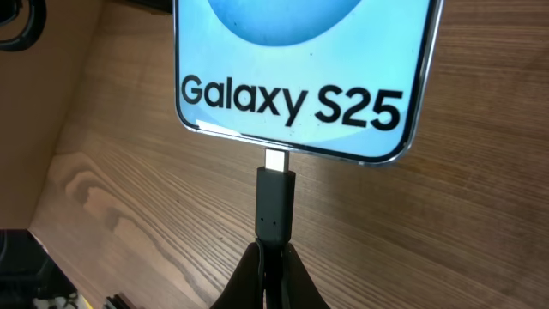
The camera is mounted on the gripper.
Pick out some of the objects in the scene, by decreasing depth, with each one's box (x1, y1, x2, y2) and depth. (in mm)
brown cardboard box: [0, 0, 102, 228]; 621 mm
black plastic part: [256, 167, 295, 251]; 90 mm
smartphone: [174, 0, 443, 165]; 65 mm

